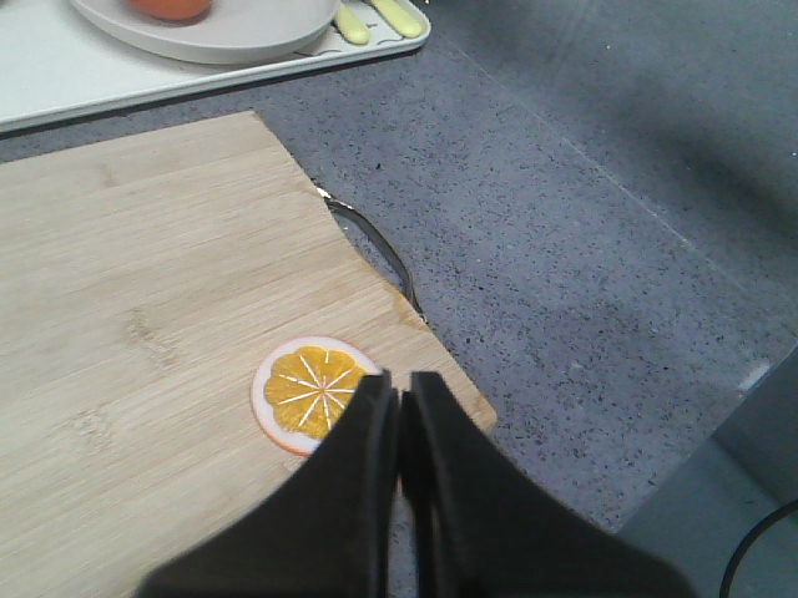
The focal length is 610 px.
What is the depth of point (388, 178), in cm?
39.5
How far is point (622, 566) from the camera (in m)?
0.061
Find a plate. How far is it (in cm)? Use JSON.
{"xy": [242, 31], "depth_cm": 45.5}
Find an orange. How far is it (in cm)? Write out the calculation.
Position in the image: (306, 380)
Edge pixels: (266, 433), (341, 341)
Apparent size = √((341 - 266)² + (433 - 341)²) = 119 px
Actual size ≈ 5.4 cm
Depth = focal length × actual size / apparent size = 610 × 5.4 / 119 = 27.7 cm
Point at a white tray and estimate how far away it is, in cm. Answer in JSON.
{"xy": [65, 69], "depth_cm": 38.4}
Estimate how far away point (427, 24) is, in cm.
50.5
